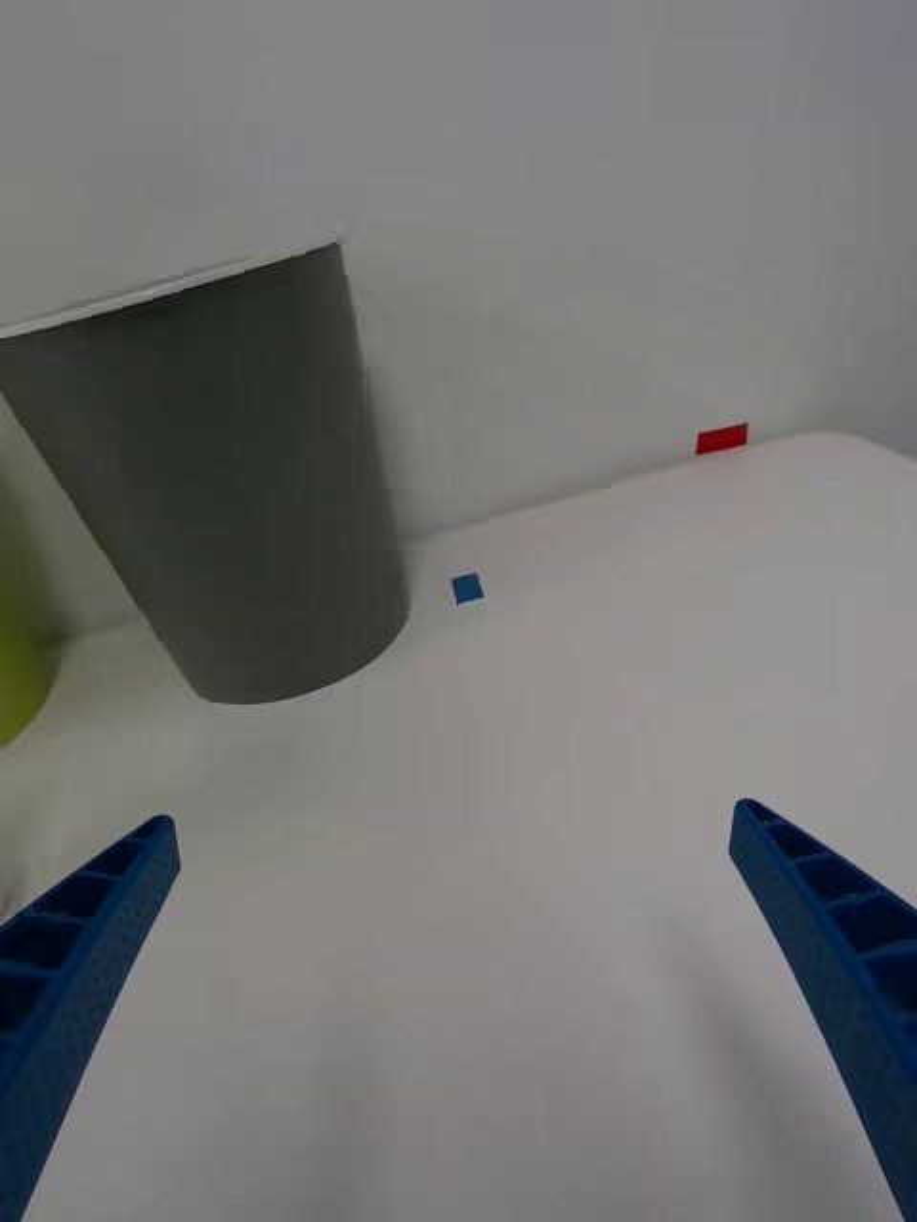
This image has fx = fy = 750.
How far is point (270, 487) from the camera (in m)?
0.380
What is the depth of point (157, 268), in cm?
48.5
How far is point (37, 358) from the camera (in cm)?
32.6
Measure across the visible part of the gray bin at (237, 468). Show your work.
Real size ≈ 16.1 cm
Edge pixels: (93, 533), (376, 452)
Size in pixels = √((376 − 93)² + (533 − 452)²) = 294 px
